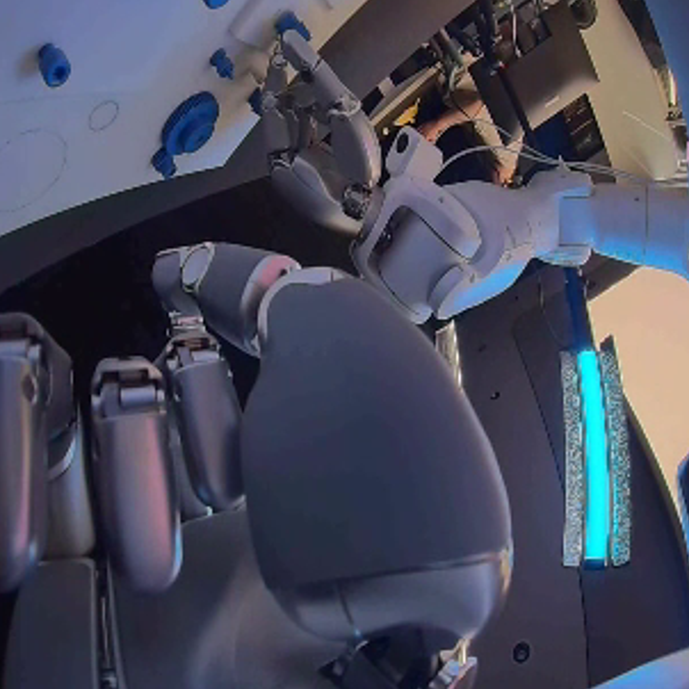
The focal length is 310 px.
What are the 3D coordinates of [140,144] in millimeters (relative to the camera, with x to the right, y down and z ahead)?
(-166, -139, 199)

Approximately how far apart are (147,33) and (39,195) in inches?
4.93

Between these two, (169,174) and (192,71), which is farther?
(169,174)

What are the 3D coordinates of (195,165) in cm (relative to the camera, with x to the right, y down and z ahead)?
(-17.7, -18.0, 32.1)

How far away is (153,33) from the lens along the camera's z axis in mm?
116

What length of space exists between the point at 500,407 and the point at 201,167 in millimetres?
2106

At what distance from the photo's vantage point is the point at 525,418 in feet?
5.83

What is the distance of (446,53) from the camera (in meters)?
1.15

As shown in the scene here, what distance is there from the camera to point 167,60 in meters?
0.15

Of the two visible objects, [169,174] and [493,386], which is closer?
[169,174]

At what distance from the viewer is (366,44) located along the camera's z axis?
391mm

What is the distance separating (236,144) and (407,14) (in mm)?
322

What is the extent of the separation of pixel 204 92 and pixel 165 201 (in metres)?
0.19

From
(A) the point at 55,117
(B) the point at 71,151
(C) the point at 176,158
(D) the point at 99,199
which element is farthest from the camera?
(C) the point at 176,158

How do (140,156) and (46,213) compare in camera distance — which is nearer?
(46,213)

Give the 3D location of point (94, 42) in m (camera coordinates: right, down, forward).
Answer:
(-0.112, -0.120, 0.085)

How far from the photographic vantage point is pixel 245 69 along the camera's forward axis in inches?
9.14

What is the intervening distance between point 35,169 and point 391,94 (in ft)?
5.60

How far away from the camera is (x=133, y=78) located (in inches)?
5.21

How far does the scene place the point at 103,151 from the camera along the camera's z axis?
6.50 inches

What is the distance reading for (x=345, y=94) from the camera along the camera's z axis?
0.22 metres

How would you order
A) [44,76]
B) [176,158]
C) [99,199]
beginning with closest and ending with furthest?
[44,76], [99,199], [176,158]

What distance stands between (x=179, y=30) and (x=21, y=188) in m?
0.14
